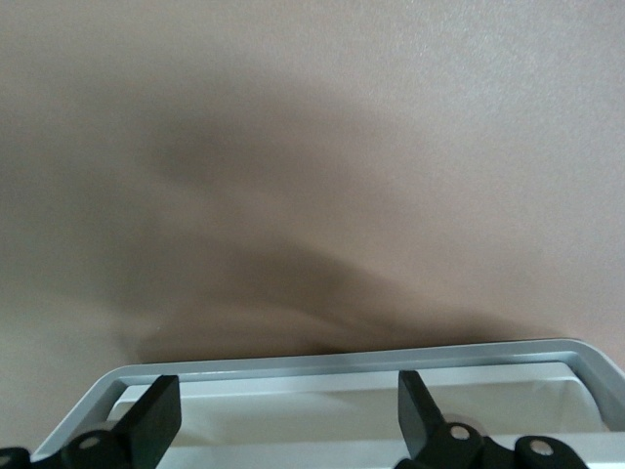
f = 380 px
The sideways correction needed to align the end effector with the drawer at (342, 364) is 2.5 cm right.
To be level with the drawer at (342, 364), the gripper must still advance 4.6 cm.
